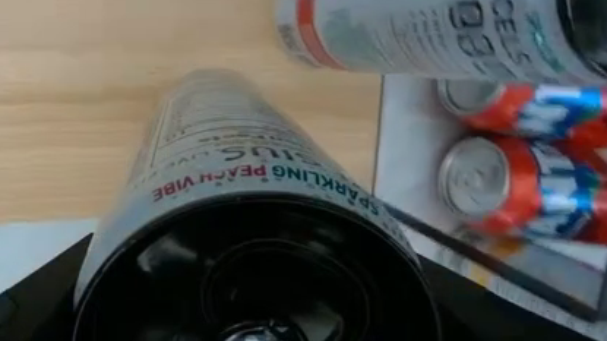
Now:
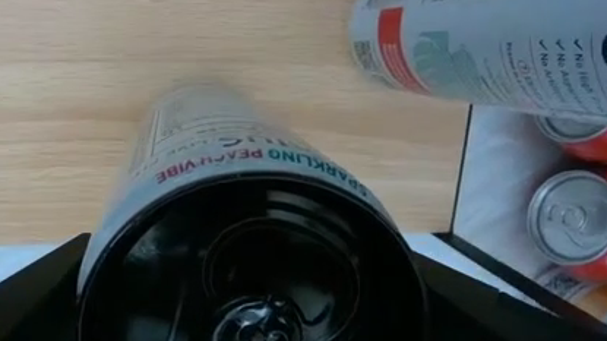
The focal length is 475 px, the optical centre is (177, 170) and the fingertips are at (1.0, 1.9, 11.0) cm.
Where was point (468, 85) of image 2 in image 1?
[366, 55]
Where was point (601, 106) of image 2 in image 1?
[457, 62]
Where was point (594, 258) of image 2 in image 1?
[490, 213]
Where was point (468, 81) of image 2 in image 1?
[366, 51]
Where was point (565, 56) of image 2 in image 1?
[427, 22]
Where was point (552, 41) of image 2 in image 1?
[417, 11]
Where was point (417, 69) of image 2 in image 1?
[329, 45]
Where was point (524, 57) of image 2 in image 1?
[401, 26]
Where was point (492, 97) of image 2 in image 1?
[385, 63]
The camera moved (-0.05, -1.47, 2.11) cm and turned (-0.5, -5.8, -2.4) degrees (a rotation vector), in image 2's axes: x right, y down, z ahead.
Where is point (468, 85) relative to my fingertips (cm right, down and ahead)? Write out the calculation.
In image 1: (366, 55)
Lens distortion: small
Without the rotation = (366, 55) rotated by (0.5, 5.8, 2.4) degrees = (430, 54)
Parallax in x = 430 - 468 = -38 px
Pixels from centre = 430 - 177 = 253 px
Depth = (focal length * move right - pixels from centre * move ahead) / parallax = (475 * (-0.05) - 253 * 2.11) / (-38) = (-23.75 - 533.83) / (-38) = -557.58 / (-38) = 14.7 cm
Right of the camera = (x - centre x) * depth / focal length = (468 - 177) * 14.7 / 475 = 9.0 cm
Down from the camera = (y - centre y) * depth / focal length = (85 - 170) * 14.7 / 475 = -2.6 cm
Offset = (right, down, depth) - fingertips = (9.0, -2.6, 14.7) - (1.0, 1.9, 11.0) = (8.0, -4.5, 3.7) cm
Is that point where the fingertips would close? no
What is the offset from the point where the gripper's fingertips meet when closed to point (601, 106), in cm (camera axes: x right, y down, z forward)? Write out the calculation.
In image 1: (457, 62)
Lens distortion: small
Without the rotation = (457, 62) rotated by (0.5, 5.8, 2.4) degrees = (532, 64)
Parallax in x = 532 - 601 = -69 px
Pixels from centre = 532 - 177 = 355 px
Depth = (focal length * move right - pixels from centre * move ahead) / parallax = (475 * (-0.05) - 355 * 2.11) / (-69) = (-23.75 - 749.05) / (-69) = -772.8 / (-69) = 11.2 cm
Right of the camera ≈ 10.2 cm
Down from the camera ≈ -1.5 cm
Offset = (right, down, depth) - fingertips = (10.2, -1.5, 11.2) - (1.0, 1.9, 11.0) = (9.2, -3.4, 0.2) cm
Is that point where the fingertips would close? no
